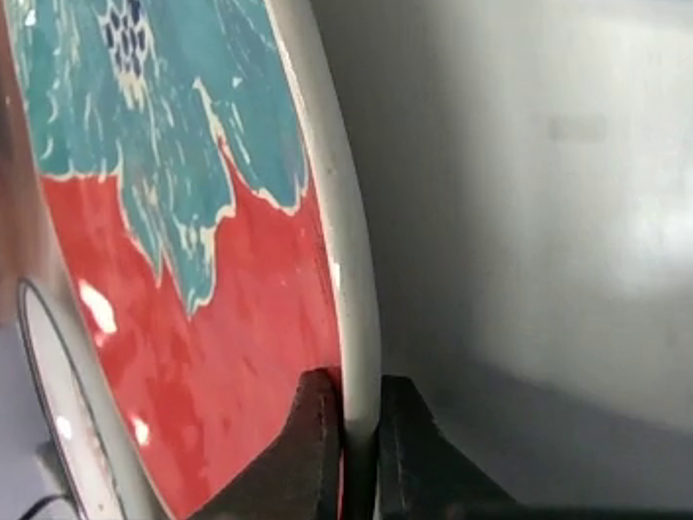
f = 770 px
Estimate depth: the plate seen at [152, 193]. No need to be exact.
218 millimetres from the camera.

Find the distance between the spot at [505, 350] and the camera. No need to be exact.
Roughly 125 millimetres from the viewpoint.

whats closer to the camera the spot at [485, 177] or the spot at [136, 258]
The spot at [485, 177] is in front.

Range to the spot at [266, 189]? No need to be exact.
It's about 158 millimetres away.

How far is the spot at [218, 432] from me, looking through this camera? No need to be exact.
The depth is 208 millimetres.

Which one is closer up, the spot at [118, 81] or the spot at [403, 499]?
Should be the spot at [403, 499].

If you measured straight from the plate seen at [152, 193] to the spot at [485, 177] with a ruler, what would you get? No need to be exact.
My estimate is 125 millimetres.

